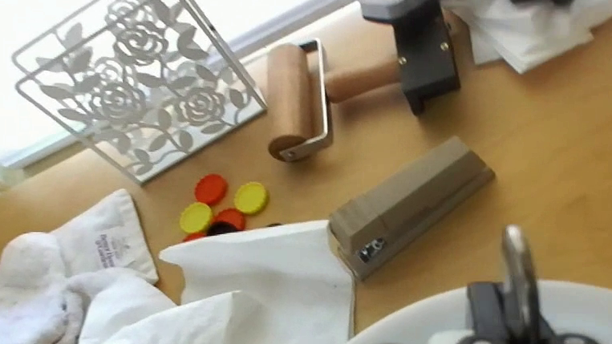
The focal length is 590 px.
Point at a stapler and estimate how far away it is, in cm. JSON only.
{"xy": [384, 217], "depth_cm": 44.8}
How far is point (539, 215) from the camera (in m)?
0.459
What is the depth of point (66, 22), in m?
0.497
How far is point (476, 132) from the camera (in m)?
0.513
